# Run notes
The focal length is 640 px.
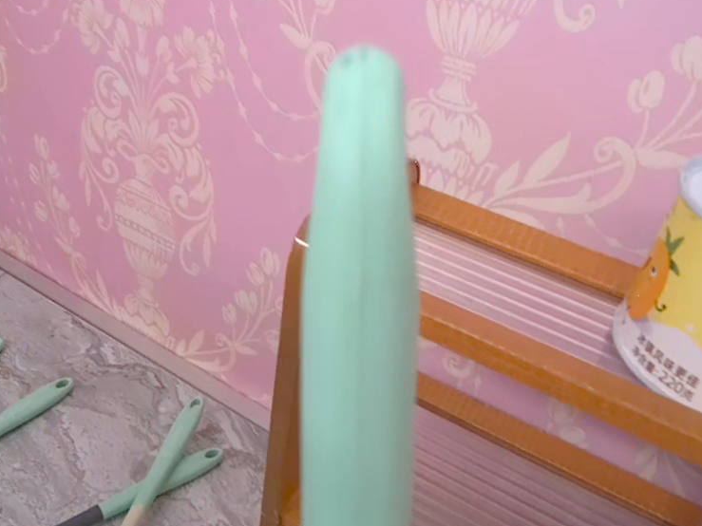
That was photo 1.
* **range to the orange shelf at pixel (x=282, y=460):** 29.4 centimetres
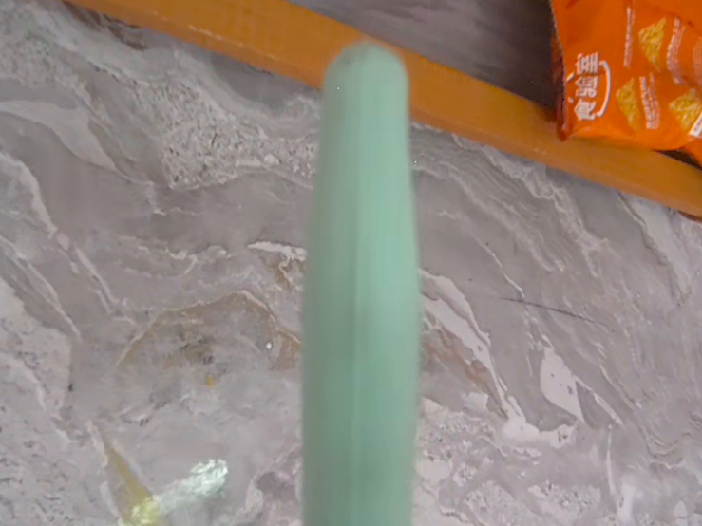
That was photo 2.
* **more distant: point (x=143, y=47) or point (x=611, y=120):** Point (x=611, y=120)
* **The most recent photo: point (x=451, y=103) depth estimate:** 24.4 centimetres
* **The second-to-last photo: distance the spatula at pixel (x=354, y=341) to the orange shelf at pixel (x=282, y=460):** 25.2 centimetres
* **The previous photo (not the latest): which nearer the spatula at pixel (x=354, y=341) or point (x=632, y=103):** The spatula at pixel (x=354, y=341)
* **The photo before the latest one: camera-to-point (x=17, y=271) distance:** 72.6 centimetres
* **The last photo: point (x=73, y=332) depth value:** 18.3 centimetres
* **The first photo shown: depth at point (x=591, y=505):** 36.1 centimetres
